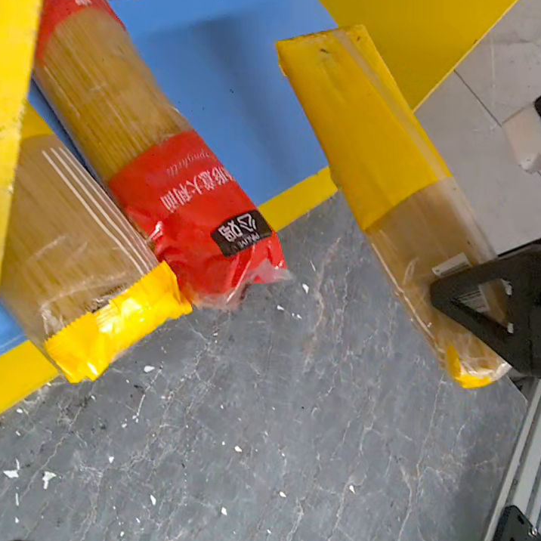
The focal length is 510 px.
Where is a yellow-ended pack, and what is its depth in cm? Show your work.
Pixel: (375, 139)
Edges: (359, 227), (451, 175)
Apparent size = √((451 − 359)² + (227 − 175)²) = 106 px
Real size ≈ 7.0 cm
Distance from the camera = focal length × real size ÷ apparent size = 510 × 7.0 ÷ 106 = 33.7 cm
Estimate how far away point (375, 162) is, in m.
0.35
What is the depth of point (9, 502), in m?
0.36
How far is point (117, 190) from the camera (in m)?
0.32
